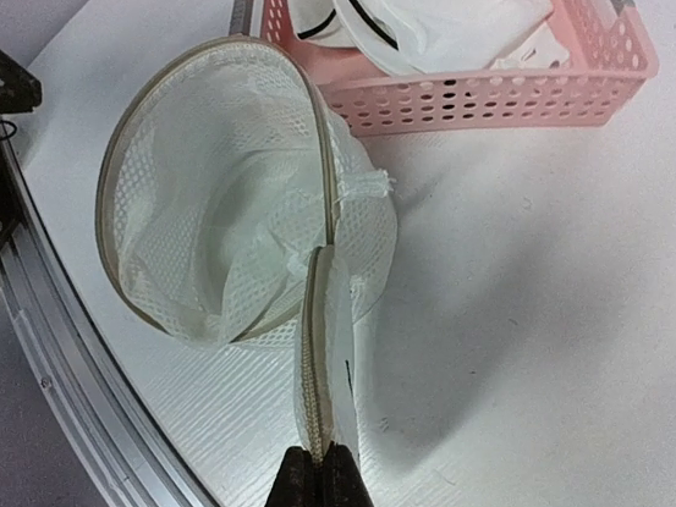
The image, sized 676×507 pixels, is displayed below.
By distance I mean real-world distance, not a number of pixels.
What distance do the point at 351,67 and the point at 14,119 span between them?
47.0cm

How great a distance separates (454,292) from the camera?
278 mm

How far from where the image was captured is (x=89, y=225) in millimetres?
357

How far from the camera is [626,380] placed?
0.238 metres

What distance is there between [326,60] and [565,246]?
0.805ft

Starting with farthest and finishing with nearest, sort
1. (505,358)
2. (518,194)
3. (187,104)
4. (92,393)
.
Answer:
(92,393)
(518,194)
(505,358)
(187,104)

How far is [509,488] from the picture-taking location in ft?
0.785

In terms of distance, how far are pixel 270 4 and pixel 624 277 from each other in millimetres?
353

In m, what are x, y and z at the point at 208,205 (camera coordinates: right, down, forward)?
(-0.078, -0.029, 0.243)

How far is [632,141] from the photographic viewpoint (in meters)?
0.272

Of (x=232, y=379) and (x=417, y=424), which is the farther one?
(x=232, y=379)

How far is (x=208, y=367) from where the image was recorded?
0.301m

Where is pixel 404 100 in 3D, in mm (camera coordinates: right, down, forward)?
(44, -100, 262)

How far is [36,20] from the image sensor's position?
1.411 feet

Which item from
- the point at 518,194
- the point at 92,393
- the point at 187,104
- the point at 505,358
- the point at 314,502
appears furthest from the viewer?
the point at 92,393

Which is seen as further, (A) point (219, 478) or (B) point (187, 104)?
(A) point (219, 478)

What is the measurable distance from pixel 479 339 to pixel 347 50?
258 mm

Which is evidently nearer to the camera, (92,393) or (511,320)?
(511,320)

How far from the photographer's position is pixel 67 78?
0.425 metres

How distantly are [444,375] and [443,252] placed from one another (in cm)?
8.4

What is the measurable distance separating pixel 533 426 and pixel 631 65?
10.07 inches

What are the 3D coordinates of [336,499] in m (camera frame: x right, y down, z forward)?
(0.000, 0.046, 0.070)

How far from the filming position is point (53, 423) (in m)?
0.309
